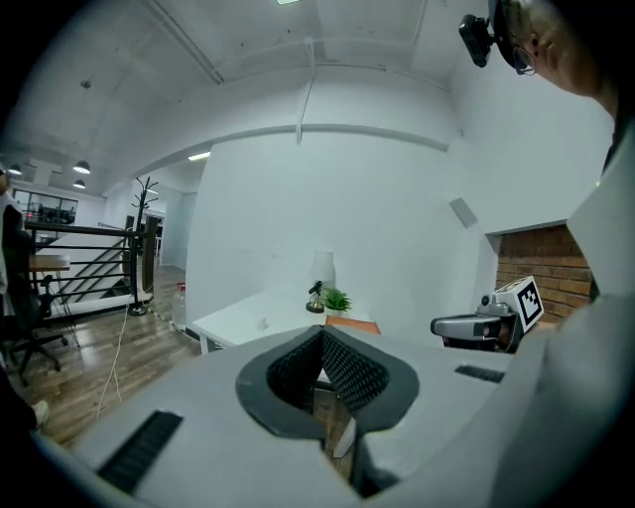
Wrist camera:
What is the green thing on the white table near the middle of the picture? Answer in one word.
Plant
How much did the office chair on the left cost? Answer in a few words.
Can't tell from the photo.
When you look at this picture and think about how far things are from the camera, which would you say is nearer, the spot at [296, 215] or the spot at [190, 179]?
spot at [296, 215]
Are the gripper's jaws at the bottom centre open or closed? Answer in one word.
Open
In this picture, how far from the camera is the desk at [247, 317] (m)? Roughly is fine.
0.67
